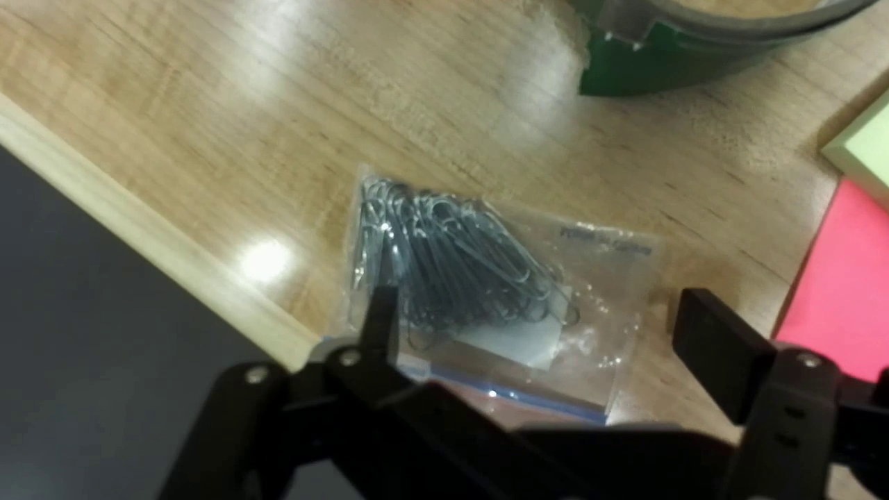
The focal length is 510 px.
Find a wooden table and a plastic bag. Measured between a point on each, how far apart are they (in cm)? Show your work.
Wooden table: pixel (229, 125), depth: about 19.2 cm
Plastic bag: pixel (594, 298), depth: about 17.3 cm
Offset across the image: about 14.6 cm
Depth offset = 19.2 - 17.3 = 1.9 cm
Total distance = sqrt(offset across the image^2 + depth offset^2) = sqrt(14.6^2 + 1.9^2) = 14.7 cm
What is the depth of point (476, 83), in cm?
17.0
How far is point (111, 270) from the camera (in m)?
0.221
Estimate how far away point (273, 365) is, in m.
0.110
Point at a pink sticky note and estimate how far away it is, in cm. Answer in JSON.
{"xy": [847, 278], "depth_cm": 15.5}
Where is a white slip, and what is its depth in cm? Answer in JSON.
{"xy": [517, 344], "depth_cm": 18.0}
